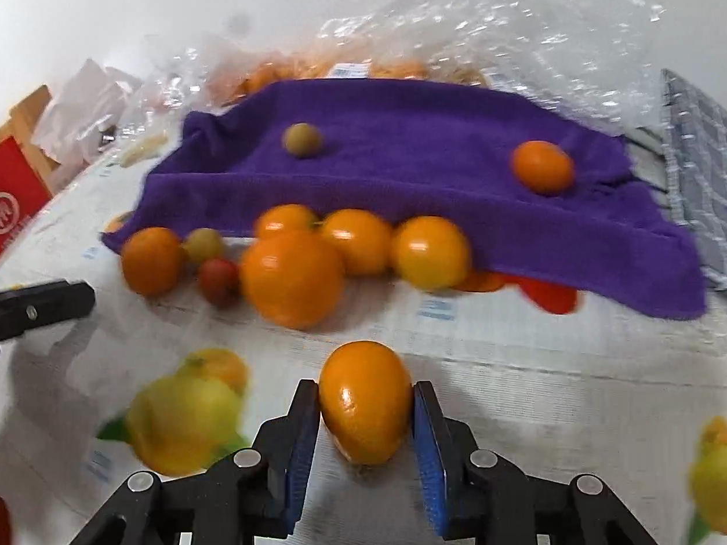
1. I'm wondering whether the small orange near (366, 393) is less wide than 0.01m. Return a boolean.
false
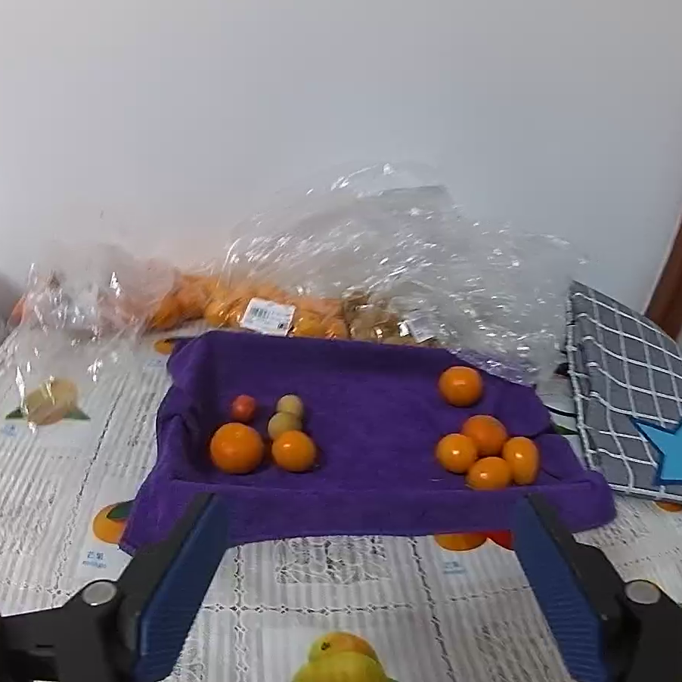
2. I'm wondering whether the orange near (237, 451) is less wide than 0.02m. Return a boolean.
false
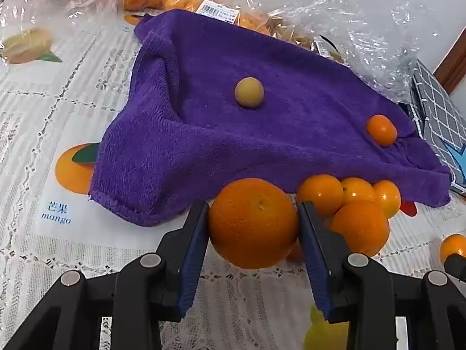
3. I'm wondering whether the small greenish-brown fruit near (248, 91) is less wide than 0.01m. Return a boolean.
false
